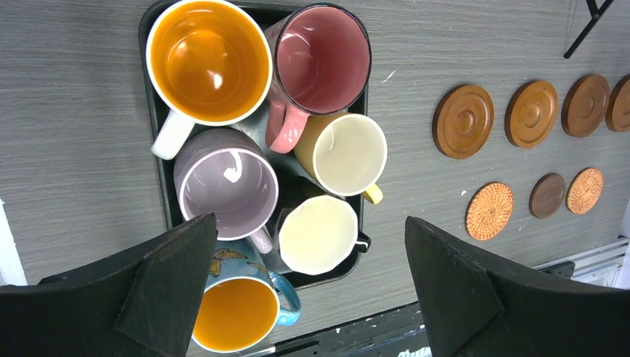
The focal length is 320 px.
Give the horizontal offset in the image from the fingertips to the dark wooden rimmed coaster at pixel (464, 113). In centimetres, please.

22.5cm to the right

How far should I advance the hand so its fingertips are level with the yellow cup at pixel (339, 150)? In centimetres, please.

17.2cm

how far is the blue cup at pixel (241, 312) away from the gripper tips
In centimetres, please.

23.4cm

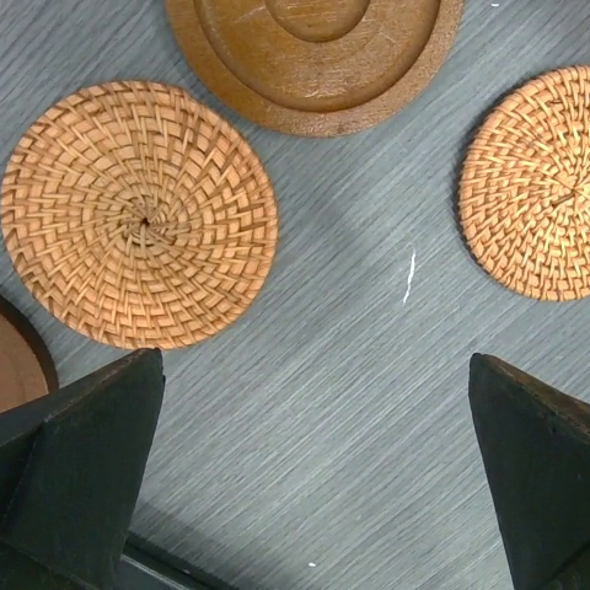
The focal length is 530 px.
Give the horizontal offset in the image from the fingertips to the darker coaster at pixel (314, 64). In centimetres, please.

0.1cm to the left

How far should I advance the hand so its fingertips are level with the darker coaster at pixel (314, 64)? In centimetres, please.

11.3cm

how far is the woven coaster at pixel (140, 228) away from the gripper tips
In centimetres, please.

10.5cm

